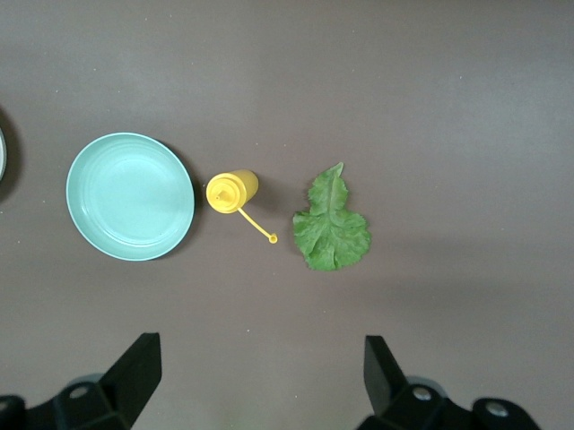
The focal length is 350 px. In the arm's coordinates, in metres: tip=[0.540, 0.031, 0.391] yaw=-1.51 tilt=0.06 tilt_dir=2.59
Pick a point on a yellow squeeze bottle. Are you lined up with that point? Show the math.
Yellow squeeze bottle: pixel (230, 190)
Where the gripper would land: (287, 214)
Error right in the picture ≈ -0.061 m
Error up in the picture ≈ 0.052 m
Picture right, in the arm's axes = (cos(yaw), sin(yaw)) = (cos(-1.51), sin(-1.51)) = (0.061, -0.998)
Picture up, in the arm's axes = (-sin(yaw), cos(yaw)) = (0.998, 0.061)
Move = error right × picture right + error up × picture up = -0.061 × (0.061, -0.998) + 0.052 × (0.998, 0.061) = (0.048, 0.064) m
Target = tip + move = (0.540, 0.031) + (0.048, 0.064) = (0.588, 0.095) m
Distance to move = √(0.048² + 0.064²) = 0.080 m
Lined up (within 0.02 m)? 0.080 ≥ 0.02, so no
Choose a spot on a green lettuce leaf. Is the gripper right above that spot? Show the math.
Green lettuce leaf: pixel (332, 233)
Where the gripper would land: (287, 214)
Error right in the picture ≈ 0.070 m
Error up in the picture ≈ -0.030 m
Picture right, in the arm's axes = (cos(yaw), sin(yaw)) = (cos(-1.51), sin(-1.51)) = (0.061, -0.998)
Picture up, in the arm's axes = (-sin(yaw), cos(yaw)) = (0.998, 0.061)
Move = error right × picture right + error up × picture up = 0.070 × (0.061, -0.998) + (-0.030) × (0.998, 0.061) = (-0.026, -0.072) m
Target = tip + move = (0.540, 0.031) + (-0.026, -0.072) = (0.514, -0.041) m
Distance to move = √((-0.026)² + (-0.072)²) = 0.077 m
Lined up (within 0.02 m)? 0.077 ≥ 0.02, so no
